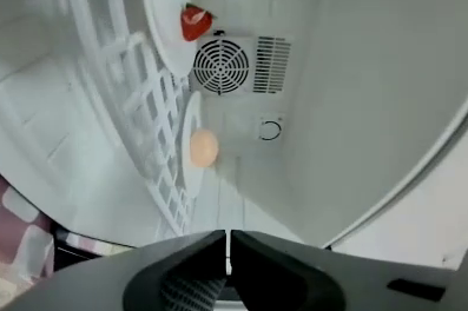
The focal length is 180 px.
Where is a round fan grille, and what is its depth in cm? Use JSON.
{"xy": [222, 64], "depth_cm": 23.2}
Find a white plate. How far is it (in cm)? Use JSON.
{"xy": [175, 53], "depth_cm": 13.7}
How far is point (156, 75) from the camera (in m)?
0.128
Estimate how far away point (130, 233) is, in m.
0.238
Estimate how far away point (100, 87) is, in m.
0.073
